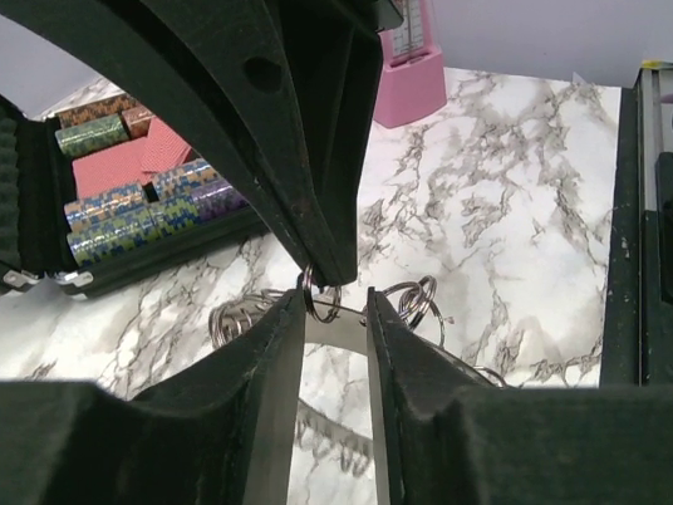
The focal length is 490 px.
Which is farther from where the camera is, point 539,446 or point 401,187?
point 401,187

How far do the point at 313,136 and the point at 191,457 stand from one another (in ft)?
0.34

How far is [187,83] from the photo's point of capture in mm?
109

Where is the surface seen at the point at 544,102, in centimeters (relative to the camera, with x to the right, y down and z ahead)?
(25.0, -18.0, 57.5)

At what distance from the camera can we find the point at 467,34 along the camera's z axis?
0.67 m

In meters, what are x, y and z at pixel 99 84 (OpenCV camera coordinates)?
(-0.344, -0.244, 0.720)

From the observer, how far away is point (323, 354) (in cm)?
36.0

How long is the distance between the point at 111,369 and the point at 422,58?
0.44 m

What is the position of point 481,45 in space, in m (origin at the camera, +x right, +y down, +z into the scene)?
(0.204, -0.290, 0.673)

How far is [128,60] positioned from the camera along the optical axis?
0.10 meters

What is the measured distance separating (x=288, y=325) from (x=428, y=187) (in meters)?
0.39

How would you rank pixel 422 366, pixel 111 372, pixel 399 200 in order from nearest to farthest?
pixel 422 366 < pixel 111 372 < pixel 399 200

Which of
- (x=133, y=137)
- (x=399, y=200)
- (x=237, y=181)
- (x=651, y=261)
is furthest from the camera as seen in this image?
(x=133, y=137)

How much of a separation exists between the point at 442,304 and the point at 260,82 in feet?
0.99

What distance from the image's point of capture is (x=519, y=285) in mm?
388

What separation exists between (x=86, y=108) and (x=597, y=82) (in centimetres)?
65.1

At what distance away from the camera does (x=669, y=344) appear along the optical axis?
13.36 inches

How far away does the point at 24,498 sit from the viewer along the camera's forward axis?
31mm

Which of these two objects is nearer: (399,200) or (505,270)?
(505,270)

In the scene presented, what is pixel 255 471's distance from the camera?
0.08 meters

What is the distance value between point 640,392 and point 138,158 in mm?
546

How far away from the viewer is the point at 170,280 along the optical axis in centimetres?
42.8

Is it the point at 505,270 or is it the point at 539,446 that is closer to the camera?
the point at 539,446
